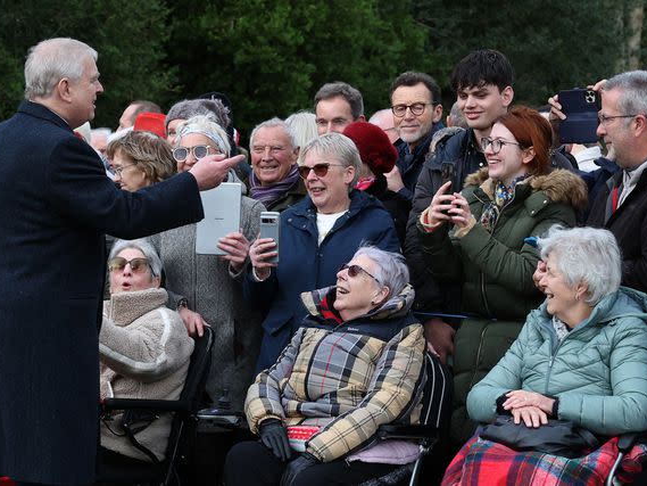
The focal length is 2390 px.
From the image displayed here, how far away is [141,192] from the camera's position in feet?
29.9

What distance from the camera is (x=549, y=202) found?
1081cm

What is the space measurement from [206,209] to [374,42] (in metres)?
31.4

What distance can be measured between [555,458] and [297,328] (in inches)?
98.3

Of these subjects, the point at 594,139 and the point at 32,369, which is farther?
the point at 594,139

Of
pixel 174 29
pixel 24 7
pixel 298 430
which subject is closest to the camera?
pixel 298 430

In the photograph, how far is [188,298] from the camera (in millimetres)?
12134

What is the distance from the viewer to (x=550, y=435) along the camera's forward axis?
9.41 m

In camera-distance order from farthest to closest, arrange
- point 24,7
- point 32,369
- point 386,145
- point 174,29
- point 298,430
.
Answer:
point 174,29, point 24,7, point 386,145, point 298,430, point 32,369

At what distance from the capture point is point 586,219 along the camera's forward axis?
11.5 meters

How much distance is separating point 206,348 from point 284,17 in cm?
2792

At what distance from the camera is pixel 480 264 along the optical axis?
34.7 ft

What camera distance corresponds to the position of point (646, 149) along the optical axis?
10.5m

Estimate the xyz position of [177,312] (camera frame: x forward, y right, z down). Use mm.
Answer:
(11802, -719, 343)

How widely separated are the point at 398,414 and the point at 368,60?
33.9 metres

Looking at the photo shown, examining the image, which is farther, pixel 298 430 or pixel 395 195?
pixel 395 195

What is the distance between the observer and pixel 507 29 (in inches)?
1803

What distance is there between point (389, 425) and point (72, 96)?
2.19 m

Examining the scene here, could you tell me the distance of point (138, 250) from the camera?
11.6m

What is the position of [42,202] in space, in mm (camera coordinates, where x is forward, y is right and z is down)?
(8756, -1029, -150)

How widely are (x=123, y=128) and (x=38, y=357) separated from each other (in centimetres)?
1004

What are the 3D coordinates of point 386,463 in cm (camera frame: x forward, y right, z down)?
(1041, 27, 96)
